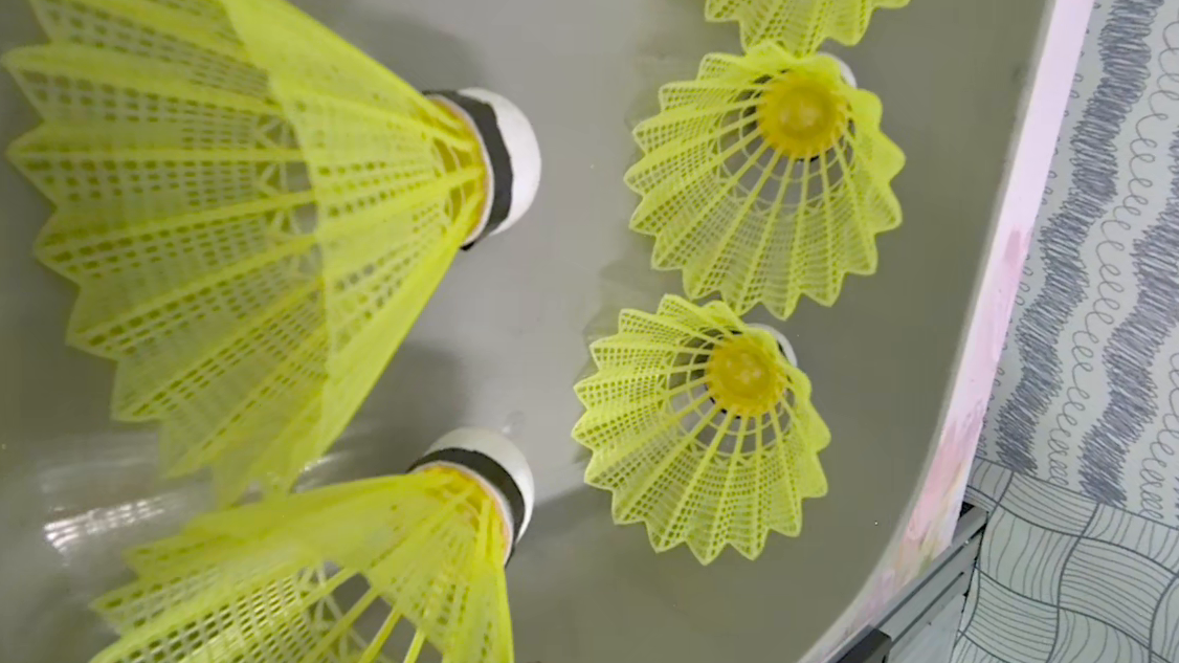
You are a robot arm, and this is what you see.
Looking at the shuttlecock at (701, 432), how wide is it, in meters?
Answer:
0.061 m.
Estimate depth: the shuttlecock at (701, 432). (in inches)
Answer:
8.4 in.
